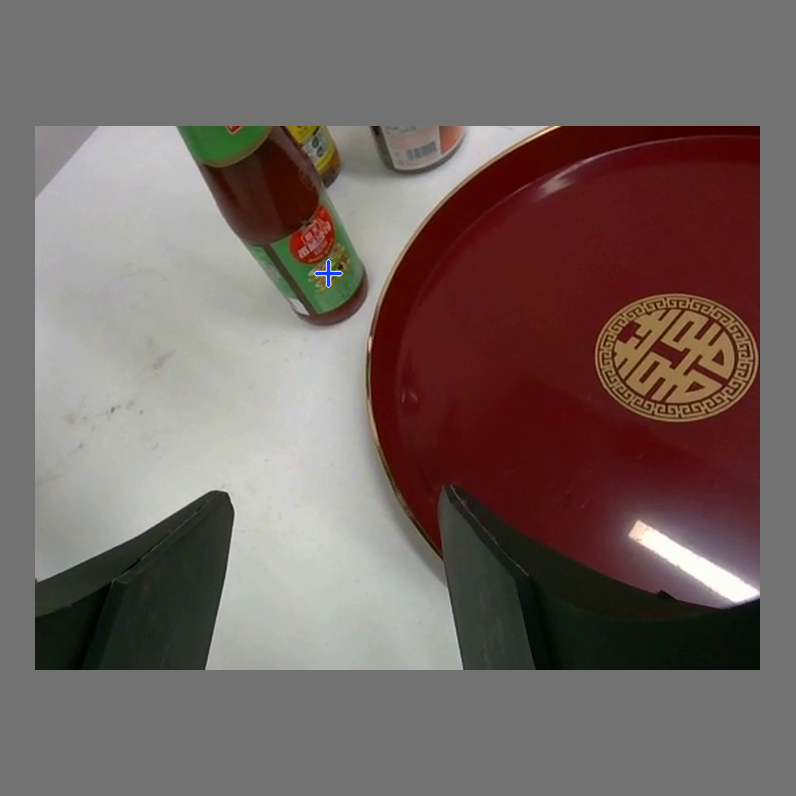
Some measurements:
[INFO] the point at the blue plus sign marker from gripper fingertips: 18.5 centimeters.
